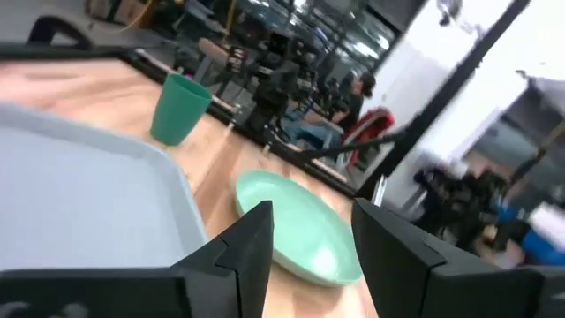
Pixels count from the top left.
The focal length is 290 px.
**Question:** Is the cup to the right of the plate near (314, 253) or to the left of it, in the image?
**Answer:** Left

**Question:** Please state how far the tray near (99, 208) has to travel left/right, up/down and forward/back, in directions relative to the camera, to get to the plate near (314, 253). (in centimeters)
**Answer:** 23.6 centimeters to the right, 9.5 centimeters down and 16.0 centimeters forward

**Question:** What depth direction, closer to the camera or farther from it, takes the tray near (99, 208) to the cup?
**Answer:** Farther

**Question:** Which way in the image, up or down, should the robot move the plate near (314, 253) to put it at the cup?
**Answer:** Up

